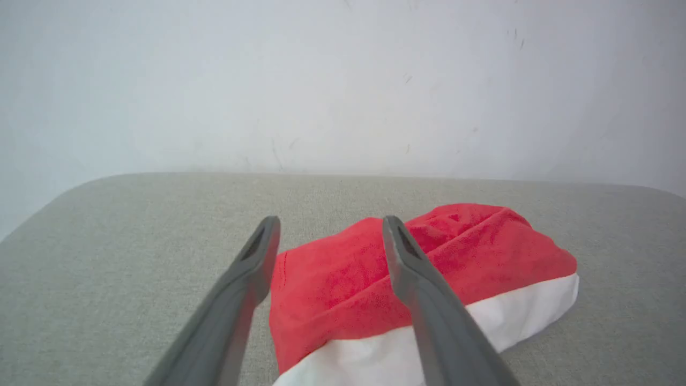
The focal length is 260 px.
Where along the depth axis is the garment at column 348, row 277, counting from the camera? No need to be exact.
roughly 18 cm
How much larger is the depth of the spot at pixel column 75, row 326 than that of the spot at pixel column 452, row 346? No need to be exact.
roughly 13 cm
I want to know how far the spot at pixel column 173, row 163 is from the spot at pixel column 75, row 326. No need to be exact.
roughly 40 cm
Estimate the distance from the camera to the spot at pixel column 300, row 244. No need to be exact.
roughly 27 cm
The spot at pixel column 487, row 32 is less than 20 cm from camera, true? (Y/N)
N
